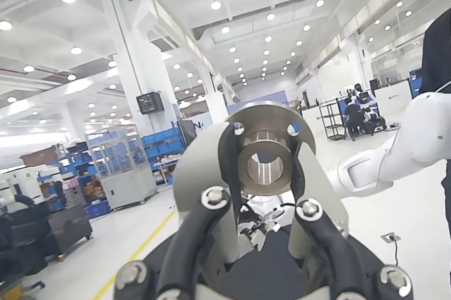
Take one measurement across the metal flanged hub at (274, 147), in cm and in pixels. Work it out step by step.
Actual span ≈ 5.2 cm
Edges: (266, 100), (283, 192)
Span in the image = √((283 − 266)² + (192 − 100)²) = 94 px
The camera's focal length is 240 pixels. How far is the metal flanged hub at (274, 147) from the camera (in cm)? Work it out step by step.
Depth = focal length × actual span / span in the image = 240 × 5.2 / 94 = 13.3 cm
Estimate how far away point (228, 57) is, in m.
8.09
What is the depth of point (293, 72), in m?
8.27
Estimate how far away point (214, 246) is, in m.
0.09
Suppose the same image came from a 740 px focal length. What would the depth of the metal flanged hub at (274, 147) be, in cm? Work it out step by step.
Depth = focal length × actual span / span in the image = 740 × 5.2 / 94 = 40.9 cm
